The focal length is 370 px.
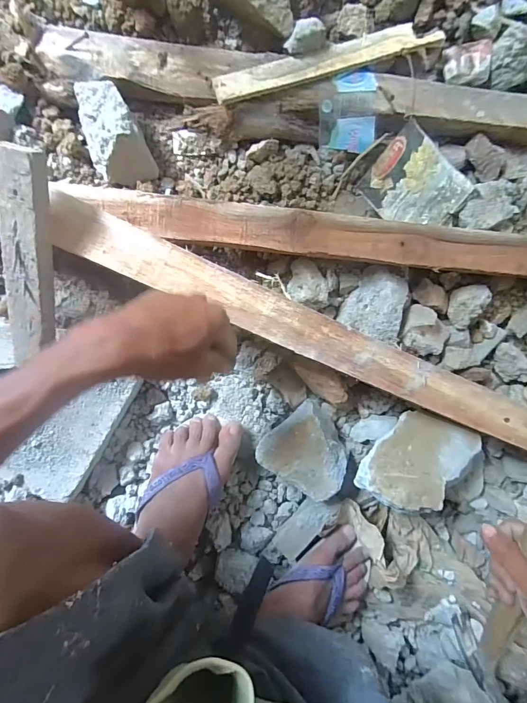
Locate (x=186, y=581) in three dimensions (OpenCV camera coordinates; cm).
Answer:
(-11.5, 34.1, 55.3)

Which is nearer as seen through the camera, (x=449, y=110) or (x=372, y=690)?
(x=372, y=690)

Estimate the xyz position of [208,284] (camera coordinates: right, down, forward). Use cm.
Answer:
(-6.1, -7.4, 41.5)

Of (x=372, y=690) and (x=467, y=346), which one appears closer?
(x=372, y=690)

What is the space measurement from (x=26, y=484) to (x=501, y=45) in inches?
33.14

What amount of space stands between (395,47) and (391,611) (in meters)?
0.79

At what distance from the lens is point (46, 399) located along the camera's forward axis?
0.26 m

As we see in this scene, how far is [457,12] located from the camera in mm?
493

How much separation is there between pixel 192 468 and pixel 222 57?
53.5 centimetres

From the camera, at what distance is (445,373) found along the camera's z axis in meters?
0.46

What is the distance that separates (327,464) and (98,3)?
0.66 metres

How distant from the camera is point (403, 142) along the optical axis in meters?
0.49

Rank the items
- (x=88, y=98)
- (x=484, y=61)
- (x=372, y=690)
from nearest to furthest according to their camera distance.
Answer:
(x=372, y=690) → (x=88, y=98) → (x=484, y=61)

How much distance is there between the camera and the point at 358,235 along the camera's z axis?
467mm

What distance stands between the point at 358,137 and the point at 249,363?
34.2cm

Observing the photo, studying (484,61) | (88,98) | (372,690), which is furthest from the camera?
(484,61)

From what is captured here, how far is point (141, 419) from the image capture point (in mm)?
543

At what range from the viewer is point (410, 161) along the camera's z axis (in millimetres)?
498

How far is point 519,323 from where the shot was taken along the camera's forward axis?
1.828ft

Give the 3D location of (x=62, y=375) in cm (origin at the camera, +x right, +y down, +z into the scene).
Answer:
(-13.8, 1.6, 25.6)

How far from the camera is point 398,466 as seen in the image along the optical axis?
48.5cm

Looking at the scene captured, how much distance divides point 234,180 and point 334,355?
0.913 ft

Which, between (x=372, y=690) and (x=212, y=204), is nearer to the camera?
(x=372, y=690)
